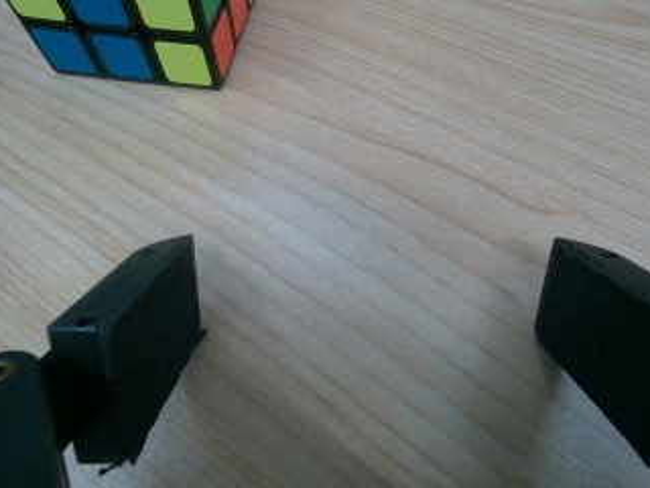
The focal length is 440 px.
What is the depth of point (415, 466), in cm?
8.9
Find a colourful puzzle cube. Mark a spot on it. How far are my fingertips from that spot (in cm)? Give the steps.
Where the fingertips would meet: at (359, 269), depth ~ 11.2 cm
Colourful puzzle cube: at (149, 41), depth ~ 12.5 cm
Forward = object depth - fingertip depth = 12.5 - 11.2 = 1.3 cm
Right of the fingertips ~ -5.8 cm
Down from the fingertips ~ -6.4 cm
Straight-line distance = sqrt(forward**2 + right**2 + down**2) = sqrt(1.3**2 + (-5.8)**2 + (-6.4)**2) = 8.7 cm
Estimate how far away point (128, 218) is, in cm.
11.6
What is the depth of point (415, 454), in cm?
9.0
